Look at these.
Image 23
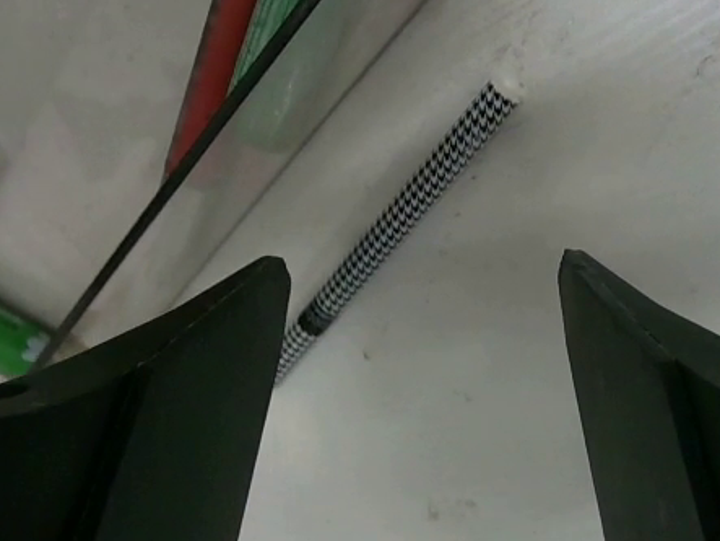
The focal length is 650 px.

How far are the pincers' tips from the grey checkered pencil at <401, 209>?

approx. 2.9 centimetres

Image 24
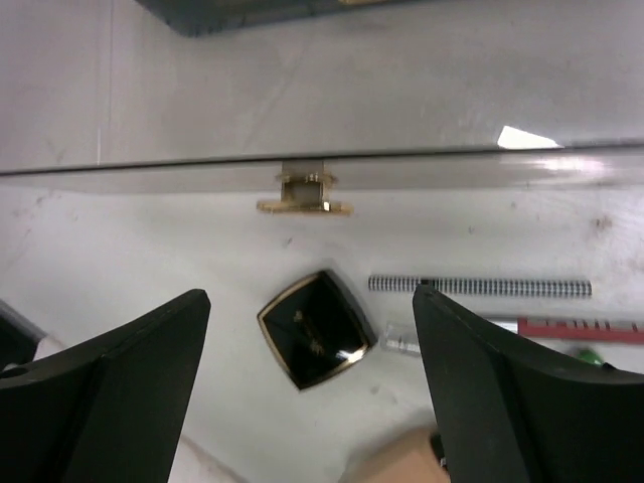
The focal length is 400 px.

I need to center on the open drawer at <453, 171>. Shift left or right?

right

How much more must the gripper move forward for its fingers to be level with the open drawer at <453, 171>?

approx. 11.9 centimetres

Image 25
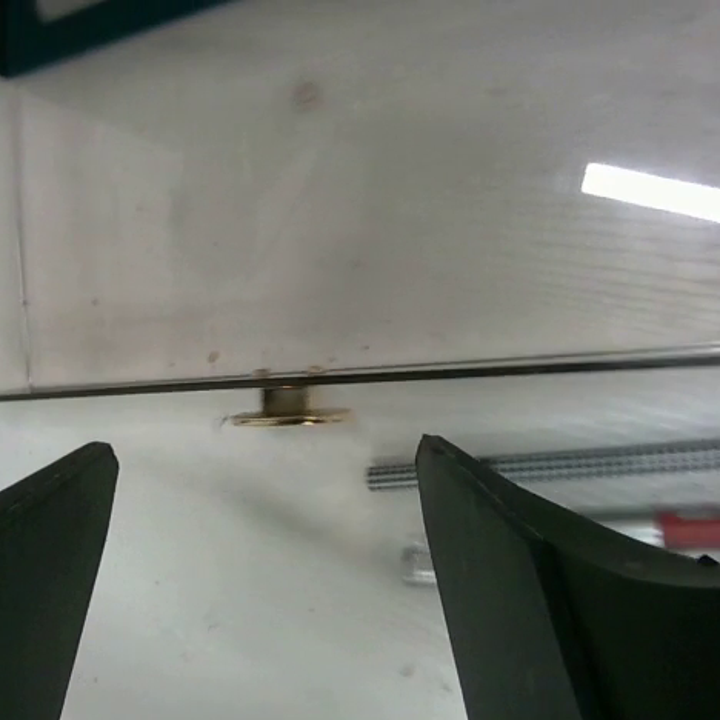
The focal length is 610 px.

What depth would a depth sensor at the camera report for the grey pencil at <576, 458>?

approx. 19.7 centimetres

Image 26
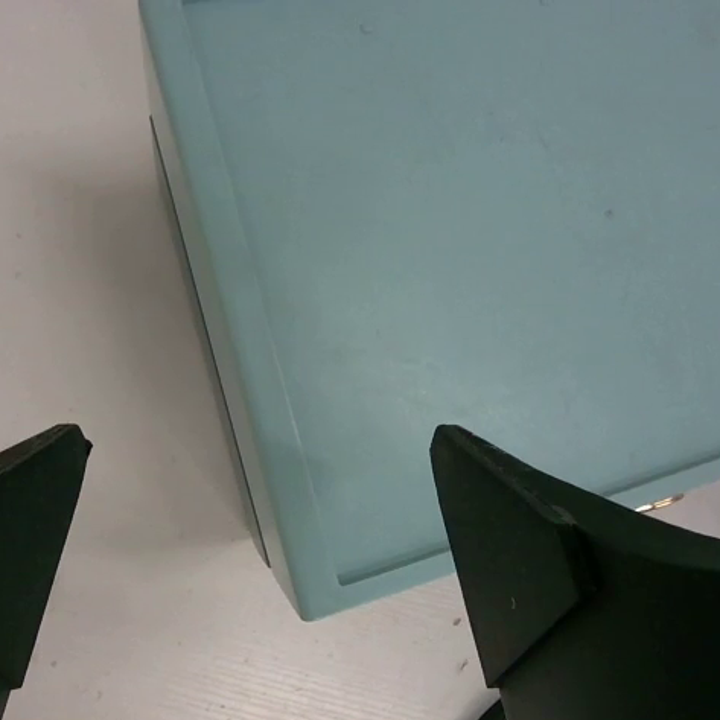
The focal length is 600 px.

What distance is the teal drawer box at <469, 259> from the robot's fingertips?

approx. 12.1 centimetres

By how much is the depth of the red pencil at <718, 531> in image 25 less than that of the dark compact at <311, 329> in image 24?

9.0 centimetres

